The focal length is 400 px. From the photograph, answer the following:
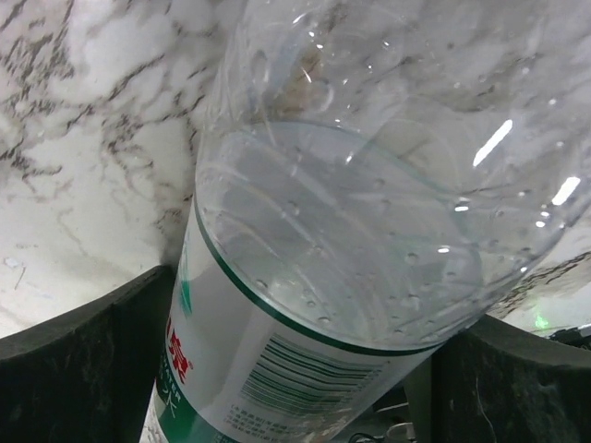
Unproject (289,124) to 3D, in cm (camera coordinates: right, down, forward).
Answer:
(-0.1, -2.2, 9.2)

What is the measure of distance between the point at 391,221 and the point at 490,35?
4.9 cm

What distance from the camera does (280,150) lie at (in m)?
0.083

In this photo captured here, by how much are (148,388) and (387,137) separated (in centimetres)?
10.2

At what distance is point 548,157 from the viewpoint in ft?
0.357

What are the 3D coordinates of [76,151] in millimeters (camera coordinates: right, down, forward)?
(-62, -20, 113)

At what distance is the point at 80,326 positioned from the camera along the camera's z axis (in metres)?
0.088

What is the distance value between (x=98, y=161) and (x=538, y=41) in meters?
0.117

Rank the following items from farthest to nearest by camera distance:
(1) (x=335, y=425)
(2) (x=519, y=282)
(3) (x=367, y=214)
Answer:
(2) (x=519, y=282), (1) (x=335, y=425), (3) (x=367, y=214)

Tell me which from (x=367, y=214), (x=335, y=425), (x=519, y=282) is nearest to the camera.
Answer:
(x=367, y=214)

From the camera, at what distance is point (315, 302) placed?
0.078 meters

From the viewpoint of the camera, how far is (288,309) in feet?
0.255

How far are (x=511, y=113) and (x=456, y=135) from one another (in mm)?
14

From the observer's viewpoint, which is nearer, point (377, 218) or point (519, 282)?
point (377, 218)

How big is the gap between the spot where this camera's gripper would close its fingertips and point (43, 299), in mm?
99

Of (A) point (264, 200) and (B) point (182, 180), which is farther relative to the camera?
(B) point (182, 180)

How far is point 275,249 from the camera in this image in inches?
3.09

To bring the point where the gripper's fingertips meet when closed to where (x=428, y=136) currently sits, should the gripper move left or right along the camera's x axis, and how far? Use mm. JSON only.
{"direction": "right", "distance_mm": 40}

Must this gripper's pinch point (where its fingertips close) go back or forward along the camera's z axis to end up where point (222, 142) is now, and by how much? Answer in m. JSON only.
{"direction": "back", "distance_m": 0.044}

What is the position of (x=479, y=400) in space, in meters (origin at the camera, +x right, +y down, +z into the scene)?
(0.035, 0.034, 0.076)

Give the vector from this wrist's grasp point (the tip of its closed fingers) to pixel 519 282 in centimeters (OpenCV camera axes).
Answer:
(9.2, 0.4, 0.1)

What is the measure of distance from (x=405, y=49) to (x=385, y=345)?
6.6 cm

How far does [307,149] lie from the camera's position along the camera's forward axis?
84 mm

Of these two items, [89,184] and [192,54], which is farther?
[89,184]

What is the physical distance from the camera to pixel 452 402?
0.088m

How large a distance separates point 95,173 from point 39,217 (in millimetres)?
31

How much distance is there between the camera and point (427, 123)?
0.100 metres
